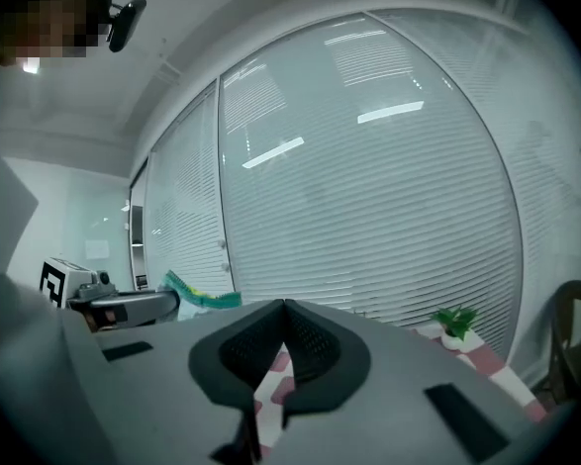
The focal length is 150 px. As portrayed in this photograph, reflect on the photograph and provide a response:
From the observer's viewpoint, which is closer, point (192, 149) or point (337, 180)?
point (337, 180)

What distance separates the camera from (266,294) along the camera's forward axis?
53.6 cm

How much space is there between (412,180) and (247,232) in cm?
58.6

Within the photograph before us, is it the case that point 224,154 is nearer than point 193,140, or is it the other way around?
point 224,154

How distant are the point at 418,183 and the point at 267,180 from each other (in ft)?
1.638

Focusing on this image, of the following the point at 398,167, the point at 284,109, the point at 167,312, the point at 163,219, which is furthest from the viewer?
the point at 163,219

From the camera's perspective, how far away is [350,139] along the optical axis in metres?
0.421

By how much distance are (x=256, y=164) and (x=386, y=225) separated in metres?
0.514

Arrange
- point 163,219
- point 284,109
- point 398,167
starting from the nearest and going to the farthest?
point 398,167, point 284,109, point 163,219

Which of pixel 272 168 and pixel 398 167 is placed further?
pixel 272 168

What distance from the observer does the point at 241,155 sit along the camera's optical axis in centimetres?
59.9

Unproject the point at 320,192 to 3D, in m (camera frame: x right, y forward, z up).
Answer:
(0.095, 0.465, 0.128)

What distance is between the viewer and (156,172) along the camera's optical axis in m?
0.986

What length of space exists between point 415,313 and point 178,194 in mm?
1261

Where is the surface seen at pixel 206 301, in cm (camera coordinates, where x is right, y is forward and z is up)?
(-9.0, 14.0, -7.4)

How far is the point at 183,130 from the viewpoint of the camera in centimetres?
85.0

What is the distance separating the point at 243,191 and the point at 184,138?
31.50 inches

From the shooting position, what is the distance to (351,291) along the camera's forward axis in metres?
0.422

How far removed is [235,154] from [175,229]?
0.596 metres

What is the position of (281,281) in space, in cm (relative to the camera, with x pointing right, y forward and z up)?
(-3.1, 51.4, -17.3)

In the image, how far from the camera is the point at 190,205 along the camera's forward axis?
0.731 m

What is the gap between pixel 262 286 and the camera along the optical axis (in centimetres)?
54.4

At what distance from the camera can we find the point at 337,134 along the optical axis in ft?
1.438
